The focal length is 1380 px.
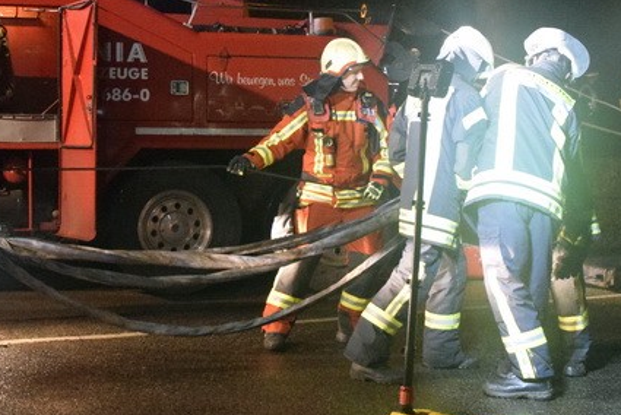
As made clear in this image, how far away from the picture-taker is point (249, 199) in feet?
40.2

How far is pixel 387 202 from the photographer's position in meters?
8.57

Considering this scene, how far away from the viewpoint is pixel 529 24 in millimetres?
22391

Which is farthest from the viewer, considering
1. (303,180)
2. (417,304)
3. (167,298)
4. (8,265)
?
(167,298)

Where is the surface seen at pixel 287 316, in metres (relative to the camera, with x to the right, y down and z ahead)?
(-0.14, 0.64, 8.07)

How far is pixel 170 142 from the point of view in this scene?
39.8 feet

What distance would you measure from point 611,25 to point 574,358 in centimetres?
1691

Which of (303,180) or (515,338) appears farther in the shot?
(303,180)

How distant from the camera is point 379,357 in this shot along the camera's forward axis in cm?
740

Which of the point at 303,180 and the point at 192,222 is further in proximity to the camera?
the point at 192,222

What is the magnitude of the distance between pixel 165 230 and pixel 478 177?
529cm

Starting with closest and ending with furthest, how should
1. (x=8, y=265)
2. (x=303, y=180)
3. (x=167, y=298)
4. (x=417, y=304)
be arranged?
(x=417, y=304), (x=8, y=265), (x=303, y=180), (x=167, y=298)

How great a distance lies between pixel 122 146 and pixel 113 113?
30 cm

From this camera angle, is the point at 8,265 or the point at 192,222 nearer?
the point at 8,265

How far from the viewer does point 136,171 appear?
38.9 feet

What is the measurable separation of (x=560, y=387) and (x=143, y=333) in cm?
250

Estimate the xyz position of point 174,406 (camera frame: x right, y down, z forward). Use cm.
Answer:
(-67, 98, 676)

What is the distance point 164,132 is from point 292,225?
2.68 m

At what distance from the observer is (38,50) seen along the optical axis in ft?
38.7

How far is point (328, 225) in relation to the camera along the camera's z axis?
27.2 ft

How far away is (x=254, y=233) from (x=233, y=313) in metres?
2.35

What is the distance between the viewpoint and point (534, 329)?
6.98m

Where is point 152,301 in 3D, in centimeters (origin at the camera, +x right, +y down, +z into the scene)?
(-124, 74, 1081)
